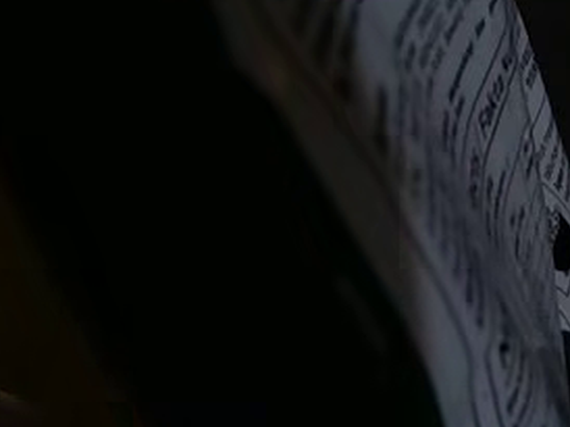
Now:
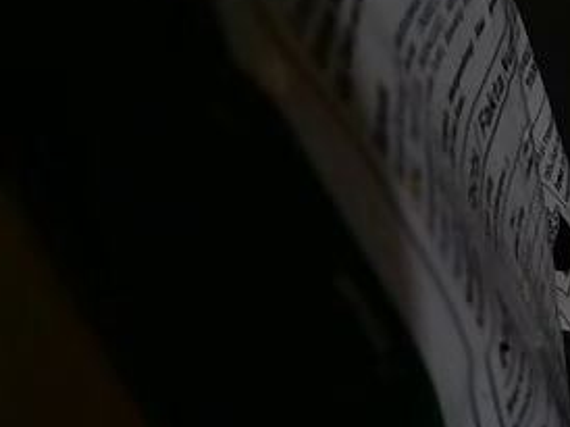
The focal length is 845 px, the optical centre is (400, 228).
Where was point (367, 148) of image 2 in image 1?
on the gripper
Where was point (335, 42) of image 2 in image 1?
on the gripper
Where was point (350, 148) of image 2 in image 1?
on the gripper
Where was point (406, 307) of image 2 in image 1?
on the gripper
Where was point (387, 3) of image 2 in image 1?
on the gripper
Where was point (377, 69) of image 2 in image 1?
on the gripper
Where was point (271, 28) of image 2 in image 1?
on the gripper
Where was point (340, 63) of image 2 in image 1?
on the gripper
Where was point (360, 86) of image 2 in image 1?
on the gripper
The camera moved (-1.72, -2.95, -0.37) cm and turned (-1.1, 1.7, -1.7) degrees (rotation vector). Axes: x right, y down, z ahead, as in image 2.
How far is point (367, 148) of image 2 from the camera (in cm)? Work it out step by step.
In image 1: it moves with the camera, so can't triangulate
Estimated depth ≈ 5.7 cm
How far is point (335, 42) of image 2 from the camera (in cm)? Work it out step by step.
In image 1: it moves with the camera, so can't triangulate
Estimated depth ≈ 5.5 cm
